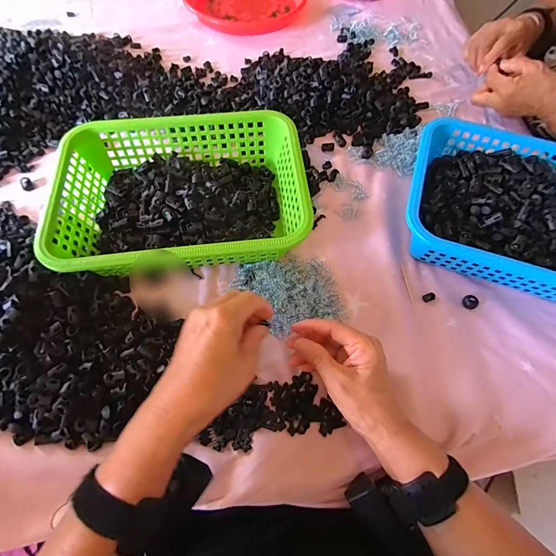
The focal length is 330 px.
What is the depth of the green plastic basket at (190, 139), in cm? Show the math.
Endpoints: (35, 232), (314, 214)
Real span ≈ 36.0 cm
Span in the image = √((314 − 35)² + (232 − 214)²) = 280 px
Distance from the camera = focal length × real span / span in the image = 330 × 36.0 / 280 = 42.4 cm
